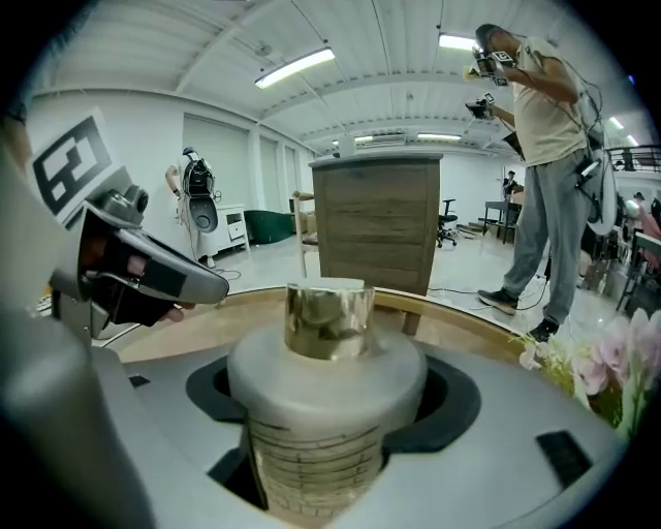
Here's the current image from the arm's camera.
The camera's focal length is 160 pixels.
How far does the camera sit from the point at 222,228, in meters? 2.00m
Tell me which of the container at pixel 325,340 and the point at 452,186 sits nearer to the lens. The container at pixel 325,340
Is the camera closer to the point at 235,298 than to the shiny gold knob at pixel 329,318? Nope
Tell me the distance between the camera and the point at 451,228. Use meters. 2.85m
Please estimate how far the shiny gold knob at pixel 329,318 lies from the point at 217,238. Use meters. 2.48m
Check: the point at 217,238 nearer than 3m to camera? Yep
